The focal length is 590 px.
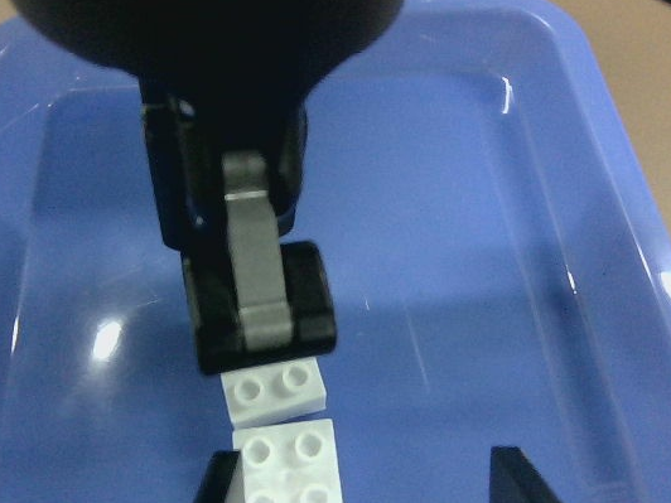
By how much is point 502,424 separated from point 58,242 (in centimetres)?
18.6

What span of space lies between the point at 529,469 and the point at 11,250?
20.2 cm

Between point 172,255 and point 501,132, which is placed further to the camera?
point 501,132

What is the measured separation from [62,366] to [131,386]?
0.090 feet

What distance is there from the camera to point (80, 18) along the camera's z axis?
73mm

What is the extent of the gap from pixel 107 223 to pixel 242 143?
162 mm

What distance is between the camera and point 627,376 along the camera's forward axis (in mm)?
209

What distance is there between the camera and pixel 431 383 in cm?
21.5

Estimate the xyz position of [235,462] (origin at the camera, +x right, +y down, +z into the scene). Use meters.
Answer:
(-0.025, 0.052, 0.144)

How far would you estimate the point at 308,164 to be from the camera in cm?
25.8

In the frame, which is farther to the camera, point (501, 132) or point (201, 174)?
point (501, 132)

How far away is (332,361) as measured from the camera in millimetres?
217

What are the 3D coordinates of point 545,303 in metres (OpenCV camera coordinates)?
(0.083, 0.020, 0.232)

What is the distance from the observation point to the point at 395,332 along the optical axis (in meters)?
0.224

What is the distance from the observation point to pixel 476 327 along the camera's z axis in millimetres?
226

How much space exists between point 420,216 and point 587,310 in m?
0.075

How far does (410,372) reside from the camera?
0.710 feet

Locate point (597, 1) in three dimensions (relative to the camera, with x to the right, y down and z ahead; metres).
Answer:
(0.142, -0.135, 0.323)

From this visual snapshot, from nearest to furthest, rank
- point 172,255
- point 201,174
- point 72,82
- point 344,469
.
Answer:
point 201,174
point 344,469
point 172,255
point 72,82

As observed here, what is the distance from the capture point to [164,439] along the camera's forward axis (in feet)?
0.658

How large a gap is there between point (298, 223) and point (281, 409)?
0.084 m

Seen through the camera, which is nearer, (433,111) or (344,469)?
(344,469)

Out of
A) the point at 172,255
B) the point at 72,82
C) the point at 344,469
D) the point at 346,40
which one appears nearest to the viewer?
the point at 346,40
